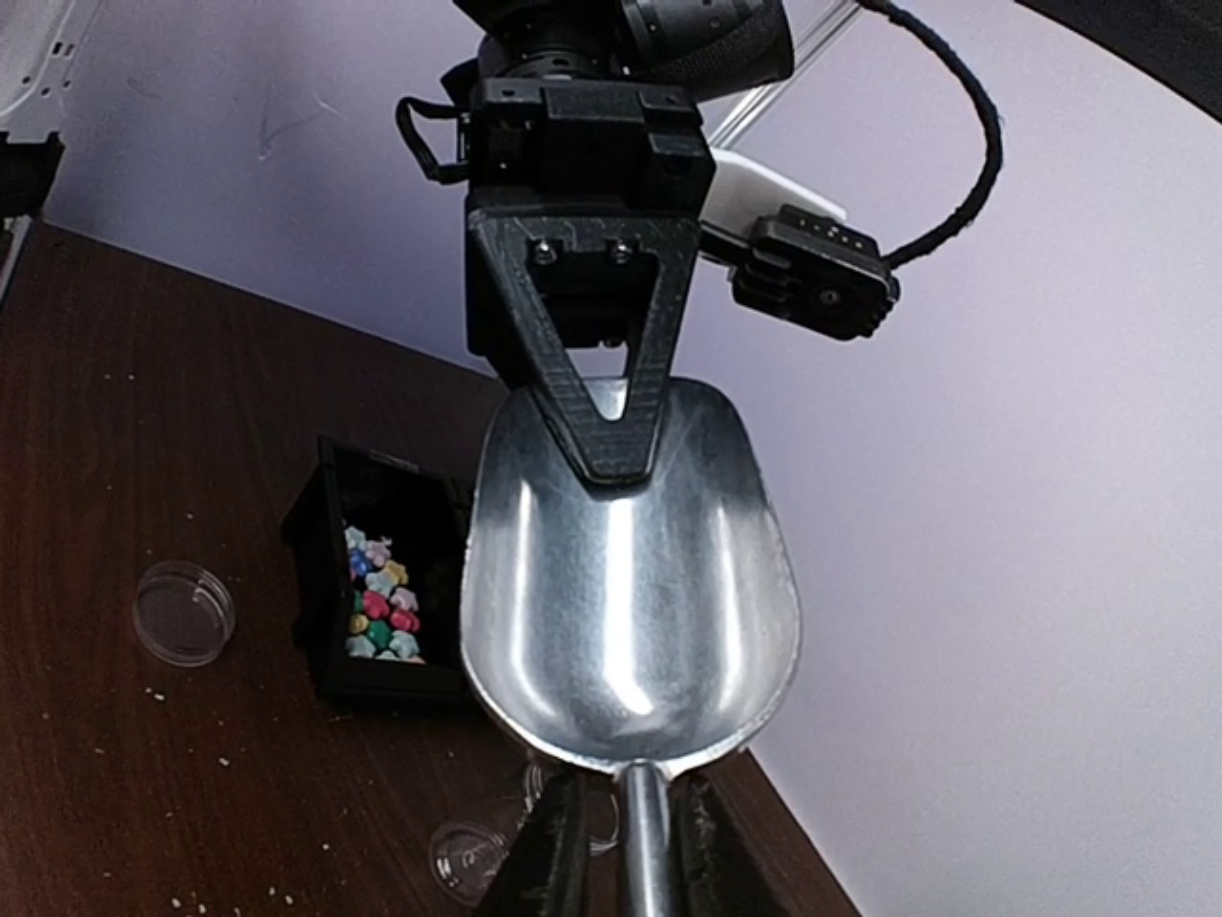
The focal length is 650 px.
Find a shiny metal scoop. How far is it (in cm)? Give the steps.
Position in the image: (634, 619)
Edges: (463, 648), (799, 648)
Size in pixels = 799 - 463 = 336 px
True size ≈ 6.3 cm
Depth = focal length * true size / size in pixels = 650 * 6.3 / 336 = 12.2 cm
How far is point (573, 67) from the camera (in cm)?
19.6
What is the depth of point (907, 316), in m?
0.69
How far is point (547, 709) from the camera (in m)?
0.11
